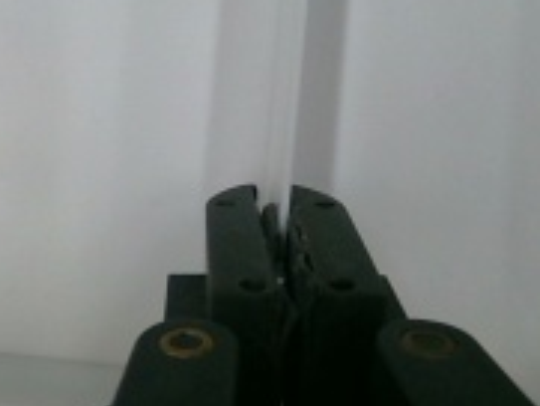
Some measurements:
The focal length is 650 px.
Find the depth of pixel [255, 297].
Options: 0.232 metres | 0.163 metres | 0.115 metres | 0.080 metres
0.080 metres
Pixel [195, 404] is it farther from camera than pixel [323, 19]?
Options: Yes | No
No
I'd like the distance from the camera to pixel [171, 341].
Options: 0.127 metres | 0.074 metres
0.074 metres
I want to know how far pixel [201, 398] is from the camera.
Options: 0.040 metres | 0.064 metres | 0.104 metres | 0.169 metres
0.064 metres
depth of pixel [431, 359]
Options: 0.072 metres | 0.121 metres | 0.043 metres
0.072 metres
